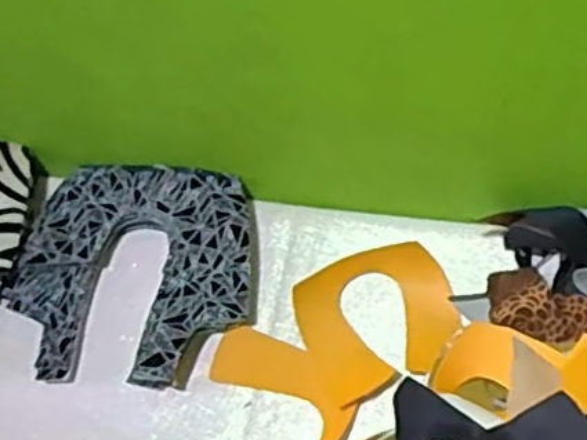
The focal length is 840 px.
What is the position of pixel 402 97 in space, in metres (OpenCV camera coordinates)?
(0.078, -0.085, 0.601)

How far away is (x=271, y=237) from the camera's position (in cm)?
71.8

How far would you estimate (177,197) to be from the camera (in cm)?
72.2

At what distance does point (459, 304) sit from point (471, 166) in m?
0.106

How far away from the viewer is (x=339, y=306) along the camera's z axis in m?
0.667

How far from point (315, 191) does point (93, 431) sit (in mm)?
266

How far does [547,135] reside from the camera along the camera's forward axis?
586mm

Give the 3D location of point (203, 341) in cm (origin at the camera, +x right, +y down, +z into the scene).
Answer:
(-7.0, 9.8, 67.3)

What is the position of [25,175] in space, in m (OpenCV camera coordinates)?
(-0.227, -0.034, 0.770)

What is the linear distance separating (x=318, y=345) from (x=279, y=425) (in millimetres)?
70

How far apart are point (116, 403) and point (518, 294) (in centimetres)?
32.3

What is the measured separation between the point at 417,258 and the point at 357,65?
159mm

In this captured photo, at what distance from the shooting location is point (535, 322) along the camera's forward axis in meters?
0.595

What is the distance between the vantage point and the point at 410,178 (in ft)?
2.224

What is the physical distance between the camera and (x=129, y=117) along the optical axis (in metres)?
0.722

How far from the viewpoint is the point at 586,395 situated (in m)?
0.493

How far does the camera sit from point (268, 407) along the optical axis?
644 millimetres

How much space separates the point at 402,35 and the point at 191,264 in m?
0.257
